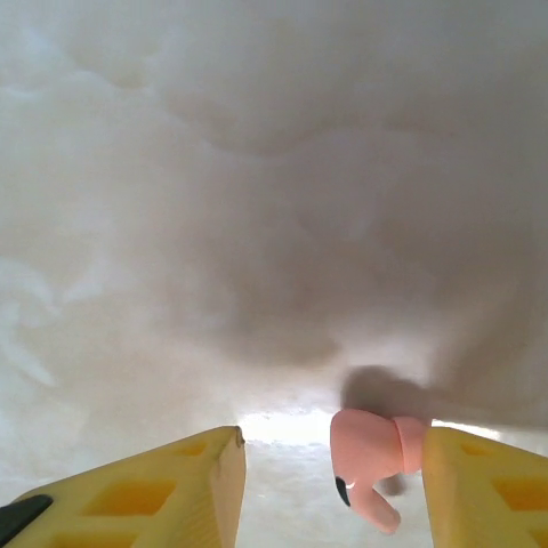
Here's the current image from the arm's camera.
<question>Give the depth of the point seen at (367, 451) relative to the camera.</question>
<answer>0.100 m, roughly.</answer>
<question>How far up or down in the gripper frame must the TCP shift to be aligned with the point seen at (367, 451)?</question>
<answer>Offset is 0.006 m down.</answer>
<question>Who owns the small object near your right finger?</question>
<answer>Can't tell from the photo.</answer>
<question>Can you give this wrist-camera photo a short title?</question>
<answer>Small Pink Object by the Gripper</answer>
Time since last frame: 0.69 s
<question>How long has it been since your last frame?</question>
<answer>0.69 s</answer>
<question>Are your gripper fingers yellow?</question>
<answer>Yes, both gripper fingers in view are yellow.</answer>
